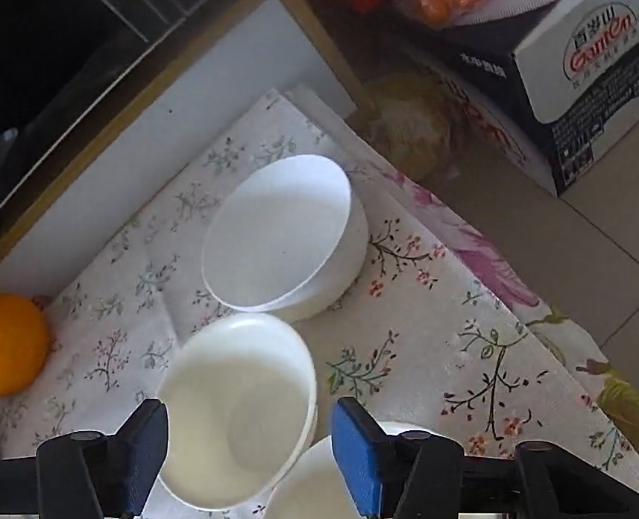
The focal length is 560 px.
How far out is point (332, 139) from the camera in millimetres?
418

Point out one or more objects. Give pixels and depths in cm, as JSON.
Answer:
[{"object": "white cabinet", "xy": [174, 118], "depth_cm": 50.0}, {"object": "cardboard carton", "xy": [591, 74], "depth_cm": 54.1}]

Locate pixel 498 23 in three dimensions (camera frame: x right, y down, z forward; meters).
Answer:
(0.189, -0.240, 0.516)

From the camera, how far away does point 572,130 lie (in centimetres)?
58.5

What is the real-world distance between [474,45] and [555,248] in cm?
26.0

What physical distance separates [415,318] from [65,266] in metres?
0.381

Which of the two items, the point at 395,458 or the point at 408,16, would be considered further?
the point at 408,16

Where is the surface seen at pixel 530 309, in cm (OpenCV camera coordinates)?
(11.5, 2.6, 28.7)

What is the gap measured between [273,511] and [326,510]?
0.095 ft

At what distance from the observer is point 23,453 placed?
42.4cm

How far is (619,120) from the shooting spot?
616 mm

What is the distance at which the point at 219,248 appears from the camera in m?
0.374

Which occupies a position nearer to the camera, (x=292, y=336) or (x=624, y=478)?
(x=624, y=478)

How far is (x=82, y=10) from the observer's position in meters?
0.371

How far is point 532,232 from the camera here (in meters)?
0.655

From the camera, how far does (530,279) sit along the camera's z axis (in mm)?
629

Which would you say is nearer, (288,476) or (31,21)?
(288,476)

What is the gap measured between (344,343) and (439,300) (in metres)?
0.063
